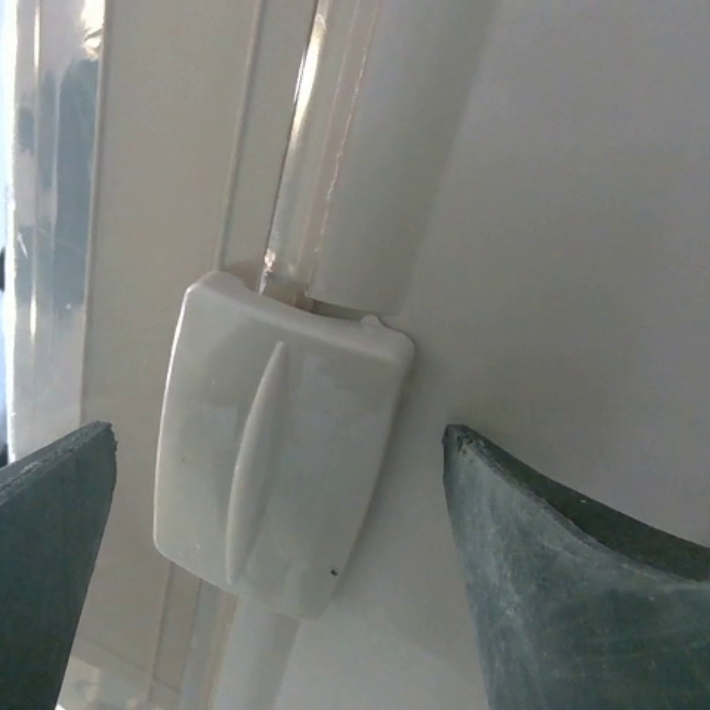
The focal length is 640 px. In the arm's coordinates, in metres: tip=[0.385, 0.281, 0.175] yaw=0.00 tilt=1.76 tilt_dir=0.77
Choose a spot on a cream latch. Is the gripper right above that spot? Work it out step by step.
Cream latch: pixel (274, 413)
Where the gripper would land: (385, 460)
Gap right in the image ≈ 0.006 m (measured in the arm's xy plane; from this camera angle, the point appears left of the landing spot)
Gap up in the image ≈ -0.013 m (measured in the arm's xy plane; from this camera angle, the point appears above the landing spot)
Image right, in the arm's axes = (cos(yaw), sin(yaw)) = (cos(0.00), sin(0.00)) = (1.000, 0.000)
Image up, in the arm's axes = (-sin(yaw), cos(yaw)) = (0.000, 1.000)
Move = gap right × image right + gap up × image up = 0.006 × (1.000, 0.000) + (-0.013) × (0.000, 1.000) = (0.006, -0.013) m
Target = tip + move = (0.385, 0.281) + (0.006, -0.013) = (0.391, 0.268) m
Length of the move = √(0.006² + (-0.013)²) = 0.014 m
Lined up (within 0.02 m)? 0.014 < 0.02, so yes
